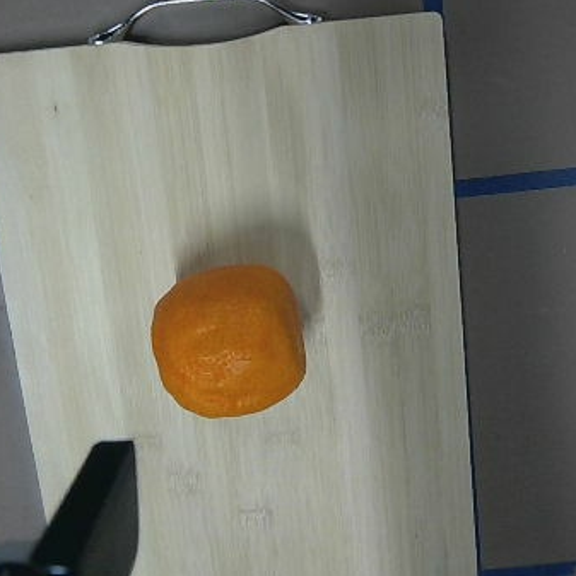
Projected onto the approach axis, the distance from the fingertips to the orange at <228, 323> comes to 195 millimeters.
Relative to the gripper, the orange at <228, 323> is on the left.
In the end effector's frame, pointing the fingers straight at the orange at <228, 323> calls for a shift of 51 millimeters to the left and 31 millimeters down.
